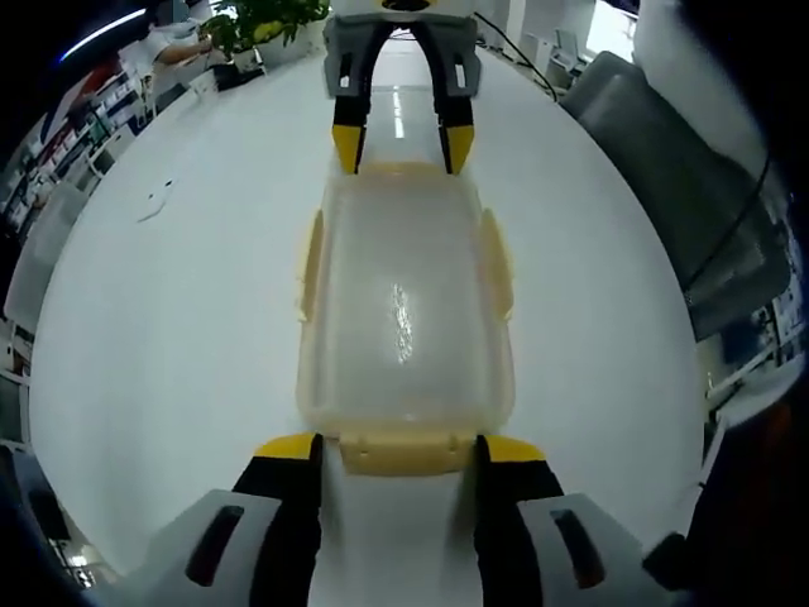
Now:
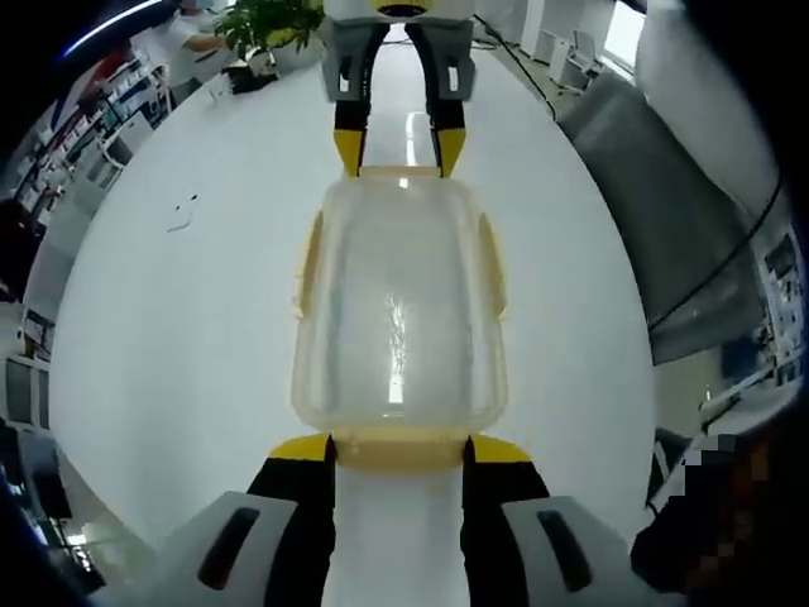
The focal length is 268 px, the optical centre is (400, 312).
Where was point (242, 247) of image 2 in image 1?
[222, 228]
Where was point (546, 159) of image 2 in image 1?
[560, 134]
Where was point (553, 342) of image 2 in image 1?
[616, 316]
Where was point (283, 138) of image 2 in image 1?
[273, 121]
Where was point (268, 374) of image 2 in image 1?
[253, 387]
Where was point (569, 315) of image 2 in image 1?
[624, 285]
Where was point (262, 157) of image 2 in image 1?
[249, 140]
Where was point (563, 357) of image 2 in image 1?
[629, 333]
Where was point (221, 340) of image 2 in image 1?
[192, 344]
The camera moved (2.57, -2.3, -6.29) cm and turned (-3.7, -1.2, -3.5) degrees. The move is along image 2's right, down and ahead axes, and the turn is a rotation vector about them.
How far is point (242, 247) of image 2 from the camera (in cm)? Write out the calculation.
Same point in image 1: (222, 228)
Lens distortion: too large to triangulate
Estimated depth ≈ 24.6 cm
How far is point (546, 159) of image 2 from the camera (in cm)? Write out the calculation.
Same point in image 1: (560, 134)
Lens distortion: too large to triangulate
Estimated depth ≈ 28.9 cm
